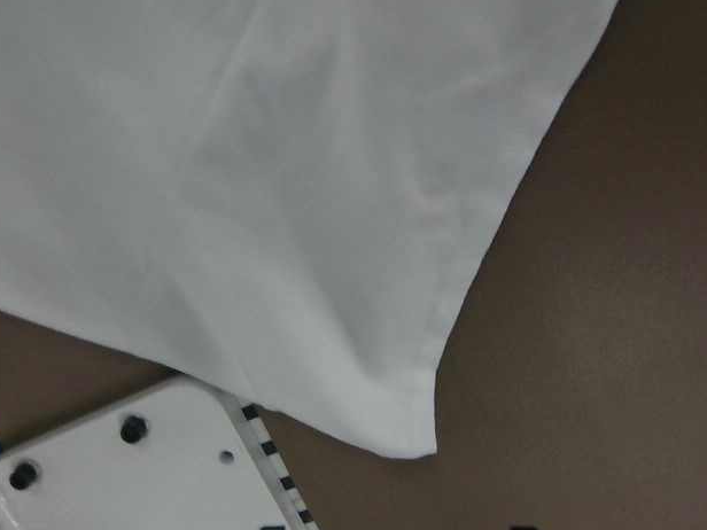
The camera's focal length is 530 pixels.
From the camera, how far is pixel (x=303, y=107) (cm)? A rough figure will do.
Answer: 17 cm
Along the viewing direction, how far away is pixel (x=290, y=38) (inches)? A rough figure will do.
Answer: 7 in
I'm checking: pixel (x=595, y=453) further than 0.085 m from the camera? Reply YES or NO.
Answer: YES
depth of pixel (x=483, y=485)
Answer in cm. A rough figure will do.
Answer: 21 cm
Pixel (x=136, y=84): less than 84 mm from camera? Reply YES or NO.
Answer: NO
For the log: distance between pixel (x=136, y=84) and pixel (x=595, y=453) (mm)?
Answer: 215 mm
